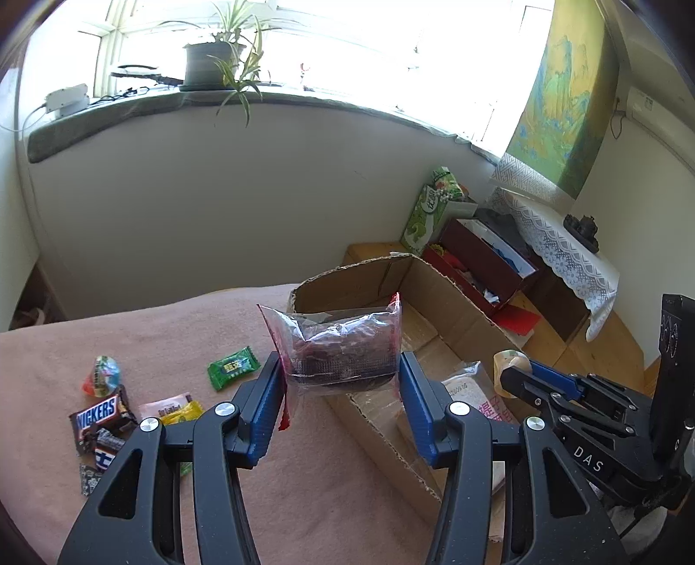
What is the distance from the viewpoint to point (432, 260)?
0.821 m

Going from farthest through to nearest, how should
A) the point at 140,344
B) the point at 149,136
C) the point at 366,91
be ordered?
the point at 366,91, the point at 149,136, the point at 140,344

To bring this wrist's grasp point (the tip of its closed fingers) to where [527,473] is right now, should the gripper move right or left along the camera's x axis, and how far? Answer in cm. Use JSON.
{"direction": "right", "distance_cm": 5.0}

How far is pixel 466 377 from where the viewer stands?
7.88 inches

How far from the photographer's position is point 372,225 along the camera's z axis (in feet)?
2.765

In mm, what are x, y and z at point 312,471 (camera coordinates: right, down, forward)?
(-22, 137, 167)

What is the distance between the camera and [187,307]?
24.6 centimetres

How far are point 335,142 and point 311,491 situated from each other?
671 millimetres

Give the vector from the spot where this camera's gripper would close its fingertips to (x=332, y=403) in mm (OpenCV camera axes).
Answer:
(-7, 53, 63)

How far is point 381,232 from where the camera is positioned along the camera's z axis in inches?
34.96

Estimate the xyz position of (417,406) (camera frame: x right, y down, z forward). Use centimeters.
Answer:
(2.6, 4.0, 8.4)

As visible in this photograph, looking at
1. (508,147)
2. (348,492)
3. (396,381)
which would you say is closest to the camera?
(396,381)

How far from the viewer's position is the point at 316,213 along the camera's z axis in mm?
717

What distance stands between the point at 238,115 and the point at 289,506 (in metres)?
0.623

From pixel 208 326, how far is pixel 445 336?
255 millimetres

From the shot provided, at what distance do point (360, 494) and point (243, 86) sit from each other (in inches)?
20.95

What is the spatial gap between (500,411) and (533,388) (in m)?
0.077

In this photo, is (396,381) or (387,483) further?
(387,483)

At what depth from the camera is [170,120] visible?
1.221ft

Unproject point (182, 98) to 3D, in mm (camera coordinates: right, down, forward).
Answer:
(-314, -374, 352)

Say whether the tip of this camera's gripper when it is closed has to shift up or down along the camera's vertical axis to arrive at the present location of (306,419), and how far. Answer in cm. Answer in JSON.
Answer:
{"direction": "down", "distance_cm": 7.1}

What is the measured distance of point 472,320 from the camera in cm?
25.8

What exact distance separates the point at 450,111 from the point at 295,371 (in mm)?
1996

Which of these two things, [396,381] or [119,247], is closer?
[396,381]

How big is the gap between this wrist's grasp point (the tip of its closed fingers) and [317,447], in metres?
0.104

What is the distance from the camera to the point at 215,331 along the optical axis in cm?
23.4

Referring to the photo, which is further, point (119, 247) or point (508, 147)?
point (508, 147)
